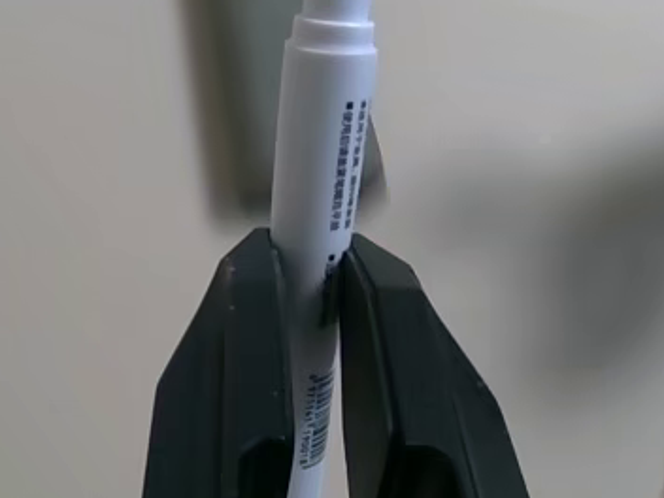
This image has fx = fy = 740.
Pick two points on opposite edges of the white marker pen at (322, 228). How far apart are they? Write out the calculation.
Real span ≈ 1.3 cm
Endpoints: (272, 223), (351, 231)
Apparent span = √((351 − 272)² + (231 − 223)²) = 79 px
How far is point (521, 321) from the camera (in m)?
0.312
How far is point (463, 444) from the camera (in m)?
0.082
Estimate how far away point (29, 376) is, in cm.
26.9
